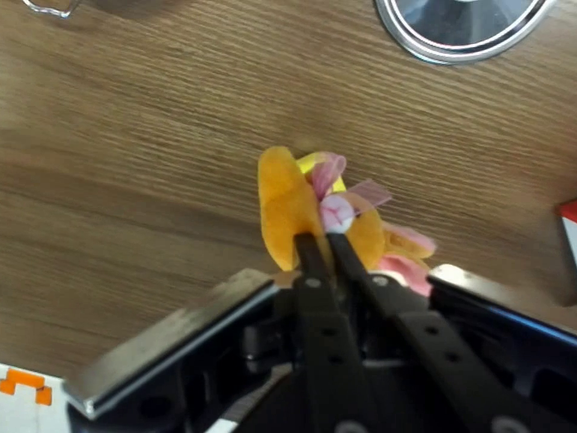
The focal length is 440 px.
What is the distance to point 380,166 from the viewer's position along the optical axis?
0.891ft

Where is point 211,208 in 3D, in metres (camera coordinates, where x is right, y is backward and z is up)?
(-0.049, -0.278, 0.005)

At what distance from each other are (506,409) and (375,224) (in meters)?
0.115

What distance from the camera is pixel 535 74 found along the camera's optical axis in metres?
0.255

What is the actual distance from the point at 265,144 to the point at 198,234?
0.245ft

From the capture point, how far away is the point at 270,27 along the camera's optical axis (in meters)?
0.242

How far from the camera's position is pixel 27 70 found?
245mm

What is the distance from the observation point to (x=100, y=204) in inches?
10.83

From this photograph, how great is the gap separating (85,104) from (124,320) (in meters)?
0.151

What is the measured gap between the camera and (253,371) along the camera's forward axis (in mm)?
115

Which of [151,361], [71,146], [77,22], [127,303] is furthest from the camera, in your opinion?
[127,303]

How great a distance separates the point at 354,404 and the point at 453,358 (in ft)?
0.091

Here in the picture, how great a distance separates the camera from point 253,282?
123 millimetres

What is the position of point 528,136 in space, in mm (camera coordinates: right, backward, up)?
(137, -267, 46)

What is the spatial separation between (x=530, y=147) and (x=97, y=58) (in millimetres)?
255

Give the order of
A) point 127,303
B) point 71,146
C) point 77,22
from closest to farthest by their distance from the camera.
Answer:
point 77,22 → point 71,146 → point 127,303

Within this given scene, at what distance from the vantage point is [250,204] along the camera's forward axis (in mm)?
278

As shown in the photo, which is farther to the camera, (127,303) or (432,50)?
(127,303)

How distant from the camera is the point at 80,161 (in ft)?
0.868

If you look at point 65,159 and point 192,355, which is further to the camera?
point 65,159

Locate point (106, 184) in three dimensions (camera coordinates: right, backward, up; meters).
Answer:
(-0.115, -0.270, 0.020)
